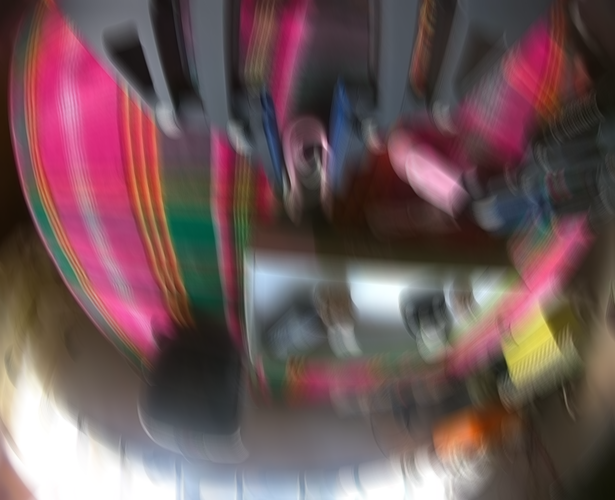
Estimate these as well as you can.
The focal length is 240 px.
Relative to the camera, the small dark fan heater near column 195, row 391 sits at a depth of 18.0 cm.
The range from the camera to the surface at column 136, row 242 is 15.4 cm.
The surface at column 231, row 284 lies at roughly 18.5 cm from the camera.
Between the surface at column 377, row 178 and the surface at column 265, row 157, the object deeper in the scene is the surface at column 377, row 178.
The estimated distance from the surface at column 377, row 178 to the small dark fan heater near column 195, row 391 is 24.5 cm.
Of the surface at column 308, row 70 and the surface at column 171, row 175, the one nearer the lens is the surface at column 308, row 70.
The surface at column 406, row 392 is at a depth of 39.4 cm.
